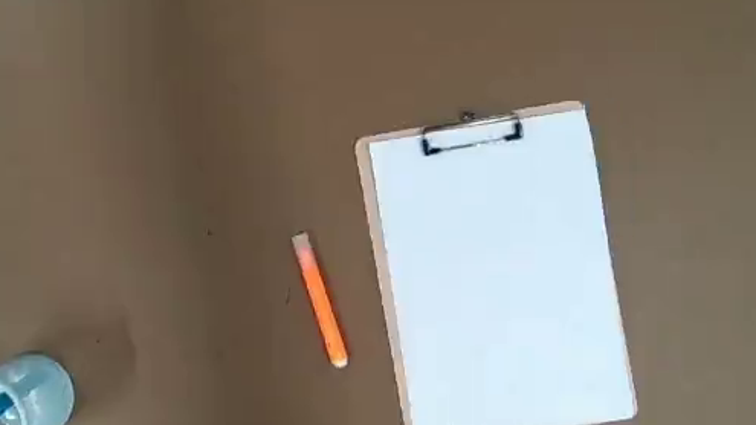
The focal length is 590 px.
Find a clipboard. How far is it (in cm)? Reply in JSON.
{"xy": [497, 279], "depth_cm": 57.1}
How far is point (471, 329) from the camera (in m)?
0.570
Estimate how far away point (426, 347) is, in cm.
57.1
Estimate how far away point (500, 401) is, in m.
0.568
